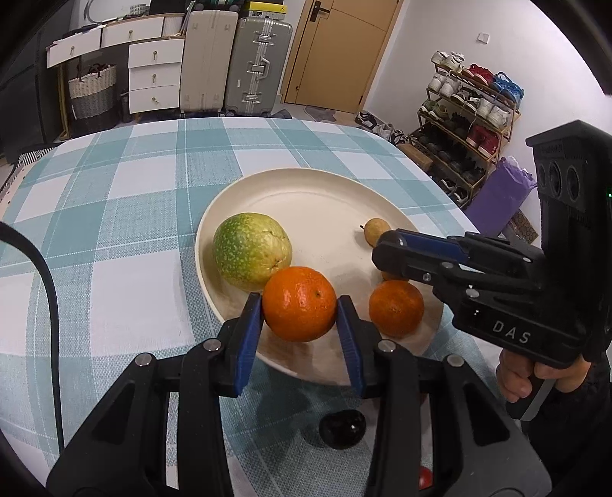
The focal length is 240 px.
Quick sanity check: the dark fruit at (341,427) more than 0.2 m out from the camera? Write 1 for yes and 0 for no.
0
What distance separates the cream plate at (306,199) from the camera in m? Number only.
0.262
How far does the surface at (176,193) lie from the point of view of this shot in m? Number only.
0.233
